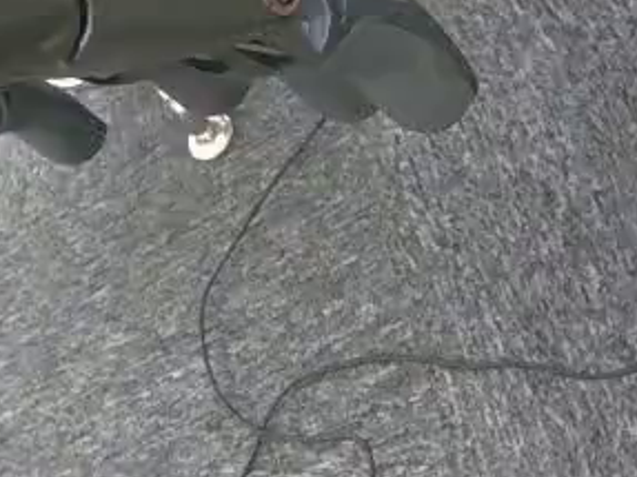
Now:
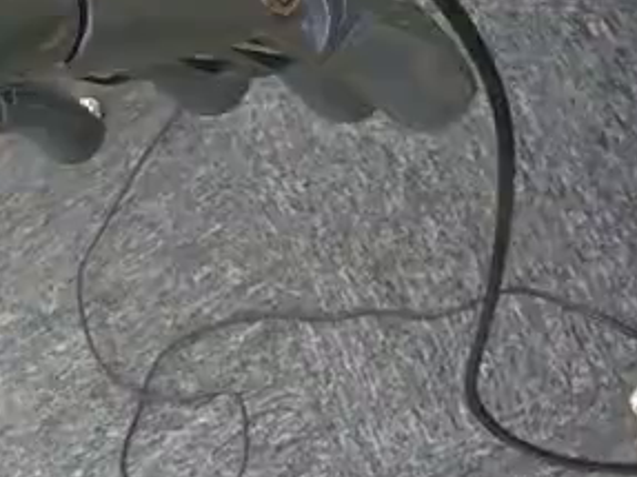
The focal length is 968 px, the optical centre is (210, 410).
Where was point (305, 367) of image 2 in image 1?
[440, 418]
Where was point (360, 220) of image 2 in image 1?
[511, 262]
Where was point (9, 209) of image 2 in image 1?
[131, 225]
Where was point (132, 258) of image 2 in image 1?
[258, 285]
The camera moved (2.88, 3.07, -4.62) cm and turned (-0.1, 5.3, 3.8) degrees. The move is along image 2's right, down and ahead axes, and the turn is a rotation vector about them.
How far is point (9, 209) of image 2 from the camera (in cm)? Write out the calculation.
Match in image 1: (131, 225)
Lens distortion: small
Without the rotation = (131, 225) rotated by (0.1, -5.3, -3.8) degrees = (28, 230)
Shift in y = 230 − 209 = 21 px
Pixels from centre = 230 − 410 = -180 px
Depth = (focal length × move down − pixels from centre × move ahead) ÷ shift = (968 × 3.07 − (-180) × (-4.62)) ÷ 21 = (2971.76 − 831.6) ÷ 21 = 2140.16 ÷ 21 = 101.9 cm
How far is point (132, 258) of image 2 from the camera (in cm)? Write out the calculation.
Match in image 1: (258, 285)
Lens distortion: small
Without the rotation = (258, 285) rotated by (0.1, -5.3, -3.8) degrees = (160, 283)
Shift in x = 160 − 132 = 28 px
Pixels from centre = 160 − 210 = -50 px
Depth = (focal length × move right − pixels from centre × move ahead) ÷ shift = (968 × 2.88 − (-50) × (-4.62)) ÷ 28 = (2787.84 − 231) ÷ 28 = 2556.84 ÷ 28 = 91.3 cm
